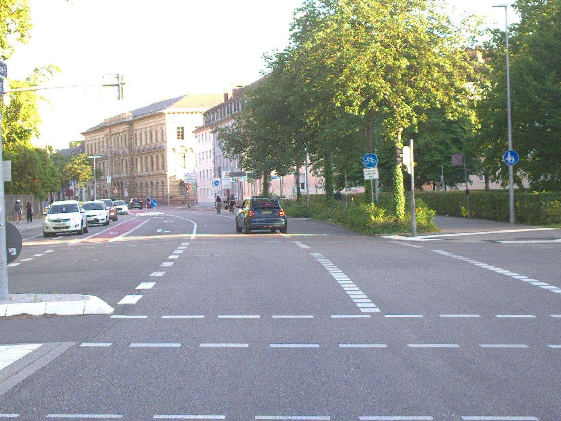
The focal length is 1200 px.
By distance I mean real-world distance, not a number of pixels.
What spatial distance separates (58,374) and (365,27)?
36211 millimetres

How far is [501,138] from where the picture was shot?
53.2 m

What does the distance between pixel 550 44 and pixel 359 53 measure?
10.8 meters

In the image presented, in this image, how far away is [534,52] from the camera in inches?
1859

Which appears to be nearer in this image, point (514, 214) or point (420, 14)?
point (420, 14)

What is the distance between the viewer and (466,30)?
139ft

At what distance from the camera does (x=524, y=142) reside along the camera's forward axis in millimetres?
55482

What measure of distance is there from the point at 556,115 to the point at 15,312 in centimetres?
4236

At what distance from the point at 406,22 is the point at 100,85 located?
1071 cm

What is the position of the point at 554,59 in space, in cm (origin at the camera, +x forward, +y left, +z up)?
(4761, -1085, 592)

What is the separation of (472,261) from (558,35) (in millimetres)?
23314

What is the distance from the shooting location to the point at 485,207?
55.6 metres

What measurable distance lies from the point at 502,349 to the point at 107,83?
31.1m

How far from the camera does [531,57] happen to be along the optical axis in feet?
177

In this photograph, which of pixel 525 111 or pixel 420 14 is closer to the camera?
pixel 420 14

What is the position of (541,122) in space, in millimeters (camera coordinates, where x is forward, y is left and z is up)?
(50142, -10895, 3642)

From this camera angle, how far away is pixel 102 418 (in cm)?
819

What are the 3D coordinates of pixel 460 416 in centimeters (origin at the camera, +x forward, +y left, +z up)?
(834, -125, -142)

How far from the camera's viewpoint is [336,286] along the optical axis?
798 inches

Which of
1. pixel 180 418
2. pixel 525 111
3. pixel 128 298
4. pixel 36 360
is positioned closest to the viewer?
pixel 180 418

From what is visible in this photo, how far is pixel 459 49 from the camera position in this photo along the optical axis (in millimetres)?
42654

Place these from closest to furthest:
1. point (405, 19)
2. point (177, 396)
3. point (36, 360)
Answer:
point (177, 396) → point (36, 360) → point (405, 19)
